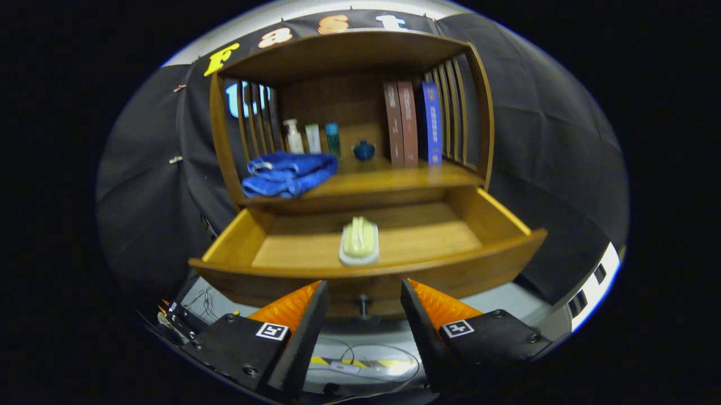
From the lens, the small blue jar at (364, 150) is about 51.0 centimeters away.
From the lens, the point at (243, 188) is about 34.7 centimeters away.
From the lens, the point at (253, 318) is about 7.2 centimeters away.
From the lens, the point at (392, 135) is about 44.8 centimeters away.
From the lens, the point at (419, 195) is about 46.9 centimeters away.
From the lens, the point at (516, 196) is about 67.1 centimeters away.
